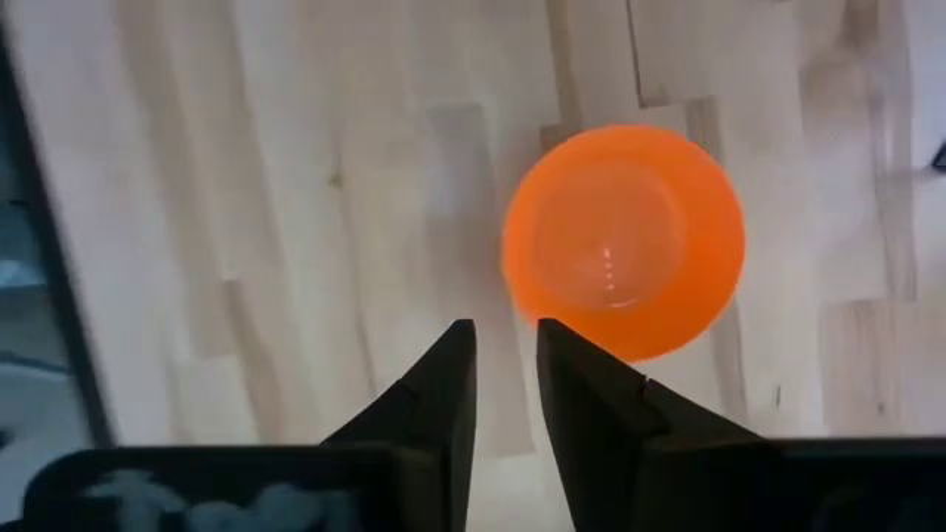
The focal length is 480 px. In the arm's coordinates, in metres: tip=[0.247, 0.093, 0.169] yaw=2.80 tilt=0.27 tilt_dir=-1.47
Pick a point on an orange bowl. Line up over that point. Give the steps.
Orange bowl: pixel (624, 241)
Spot straight below the gripper: (526, 264)
Error right in the image ≈ 0.056 m
Error up in the image ≈ 0.013 m
Image right, in the arm's axes = (cos(yaw), sin(yaw)) = (cos(2.80), sin(2.80)) = (-0.942, 0.335)
Image up, in the arm's axes = (-sin(yaw), cos(yaw)) = (-0.335, -0.942)
Move = error right · image right + error up · image up = 0.056 · (-0.942, 0.335) + 0.013 · (-0.335, -0.942) = (-0.057, 0.007) m
Goal = tip + move = (0.247, 0.093) + (-0.057, 0.007) = (0.190, 0.100) m
Distance to move = √((-0.057)² + 0.007²) = 0.057 m
Lined up before the move (within 0.02 m)? 0.057 ≥ 0.02, so no
